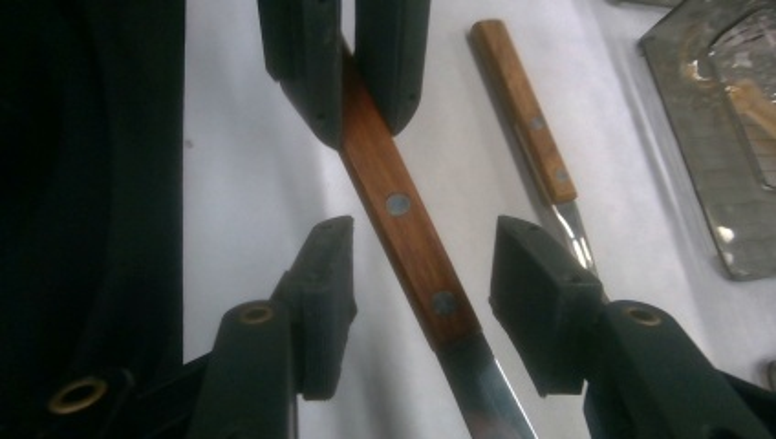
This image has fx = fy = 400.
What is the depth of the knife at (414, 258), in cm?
9.8
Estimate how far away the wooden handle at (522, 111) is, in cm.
18.2
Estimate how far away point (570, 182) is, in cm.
17.3
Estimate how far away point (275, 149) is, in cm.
15.3
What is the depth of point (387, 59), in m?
0.100
